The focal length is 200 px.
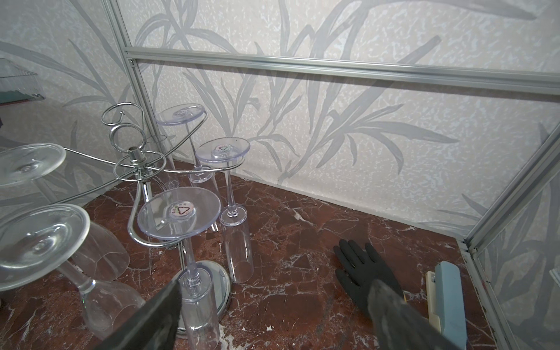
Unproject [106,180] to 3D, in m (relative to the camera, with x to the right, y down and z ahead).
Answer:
(-0.647, 0.014, 0.765)

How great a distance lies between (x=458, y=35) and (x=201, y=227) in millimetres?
579

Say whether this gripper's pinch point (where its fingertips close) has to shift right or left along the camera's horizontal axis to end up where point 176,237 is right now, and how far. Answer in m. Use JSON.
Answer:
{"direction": "left", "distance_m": 0.078}

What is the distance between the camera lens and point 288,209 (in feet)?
2.103

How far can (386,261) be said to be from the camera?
50.3 centimetres

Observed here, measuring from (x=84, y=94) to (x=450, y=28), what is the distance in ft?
3.317

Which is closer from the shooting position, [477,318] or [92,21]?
[477,318]

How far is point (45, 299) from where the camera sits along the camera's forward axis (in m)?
0.428

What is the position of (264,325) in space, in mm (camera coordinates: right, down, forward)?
(-17, 279, 392)

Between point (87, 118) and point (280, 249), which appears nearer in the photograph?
point (280, 249)

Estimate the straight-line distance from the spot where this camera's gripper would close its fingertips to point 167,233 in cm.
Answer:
11.1

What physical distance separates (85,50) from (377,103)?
0.900 meters

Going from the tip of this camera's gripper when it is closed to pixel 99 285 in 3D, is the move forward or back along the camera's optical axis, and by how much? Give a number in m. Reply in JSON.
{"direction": "forward", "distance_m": 0.125}

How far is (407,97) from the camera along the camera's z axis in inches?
18.90

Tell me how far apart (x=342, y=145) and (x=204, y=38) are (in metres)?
0.519

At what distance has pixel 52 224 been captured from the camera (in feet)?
0.561

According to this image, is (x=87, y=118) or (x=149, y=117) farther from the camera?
(x=149, y=117)

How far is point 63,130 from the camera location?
24.49 inches

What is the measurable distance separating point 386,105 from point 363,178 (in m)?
0.214

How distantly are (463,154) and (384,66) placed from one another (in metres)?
0.296

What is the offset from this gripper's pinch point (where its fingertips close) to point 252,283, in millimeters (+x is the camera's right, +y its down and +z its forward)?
(-47, 183, 364)

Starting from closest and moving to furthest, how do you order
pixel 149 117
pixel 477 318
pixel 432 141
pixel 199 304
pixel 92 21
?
pixel 199 304 < pixel 477 318 < pixel 432 141 < pixel 92 21 < pixel 149 117

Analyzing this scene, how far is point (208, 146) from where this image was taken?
0.267 m

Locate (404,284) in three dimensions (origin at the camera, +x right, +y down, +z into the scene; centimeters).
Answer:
(30.5, 23.5, 45.6)

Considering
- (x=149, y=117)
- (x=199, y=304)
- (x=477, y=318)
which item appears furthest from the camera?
(x=149, y=117)

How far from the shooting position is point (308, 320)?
40.0 centimetres

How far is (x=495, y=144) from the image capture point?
45.7 centimetres
